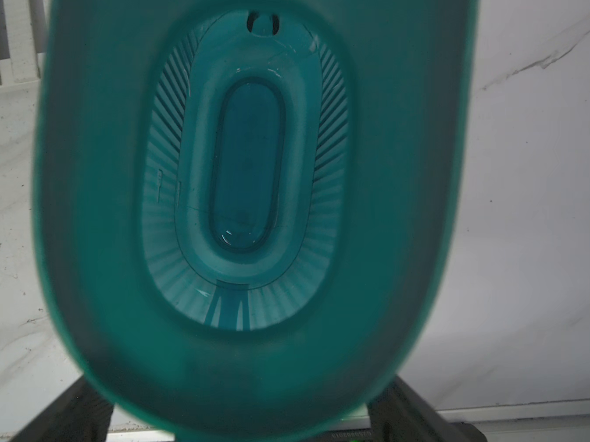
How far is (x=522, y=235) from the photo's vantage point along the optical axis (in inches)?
10.75

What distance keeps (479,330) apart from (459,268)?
48 mm

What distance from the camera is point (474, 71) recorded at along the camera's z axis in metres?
0.266

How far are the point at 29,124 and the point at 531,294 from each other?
425 millimetres

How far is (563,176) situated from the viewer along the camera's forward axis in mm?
279

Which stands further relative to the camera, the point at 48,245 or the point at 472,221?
the point at 472,221

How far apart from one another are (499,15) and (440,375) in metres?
0.275

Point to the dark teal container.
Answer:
(251,181)

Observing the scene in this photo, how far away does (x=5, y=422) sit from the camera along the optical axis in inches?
7.87

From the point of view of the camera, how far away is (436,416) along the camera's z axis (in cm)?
8.0

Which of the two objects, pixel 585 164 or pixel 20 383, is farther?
pixel 585 164

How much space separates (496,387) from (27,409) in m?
0.376

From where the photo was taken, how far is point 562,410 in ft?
0.916

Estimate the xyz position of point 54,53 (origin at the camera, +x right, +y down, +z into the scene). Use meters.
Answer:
(-0.047, -0.031, 0.049)

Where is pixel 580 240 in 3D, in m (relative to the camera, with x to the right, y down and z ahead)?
(0.222, 0.014, 0.281)

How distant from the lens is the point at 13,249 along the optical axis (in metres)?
0.201

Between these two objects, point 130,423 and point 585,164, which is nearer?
point 130,423

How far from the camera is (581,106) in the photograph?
28.1 cm
